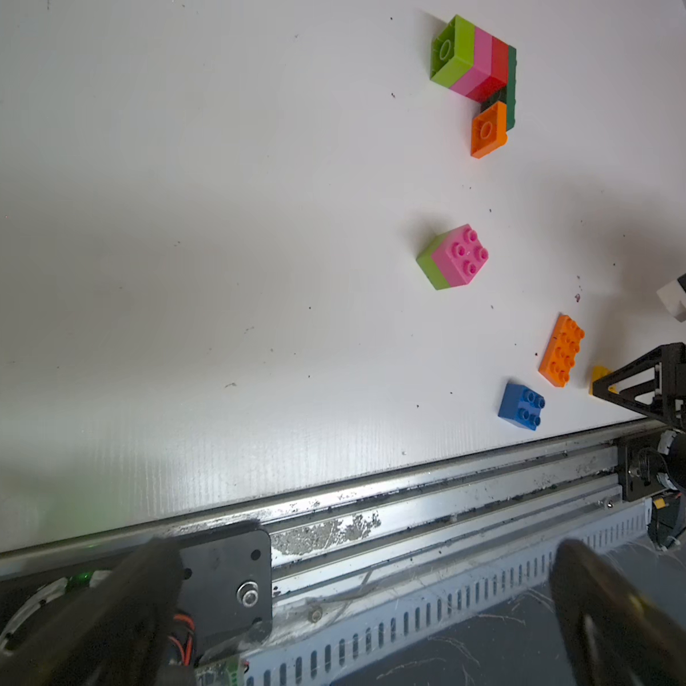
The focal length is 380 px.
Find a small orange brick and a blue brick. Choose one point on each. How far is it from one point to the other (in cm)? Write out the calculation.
Small orange brick: at (563, 346), depth ≈ 38.6 cm
Blue brick: at (522, 403), depth ≈ 34.5 cm
Difference in the image plane ≈ 7.6 cm
Depth difference = 38.6 − 34.5 = 4.1 cm
Total distance = √(difference in the image plane² + depth difference²) = √(7.6² + 4.1²) = 8.6 cm
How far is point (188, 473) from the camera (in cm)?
23.4
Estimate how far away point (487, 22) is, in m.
0.350
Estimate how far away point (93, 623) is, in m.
0.067
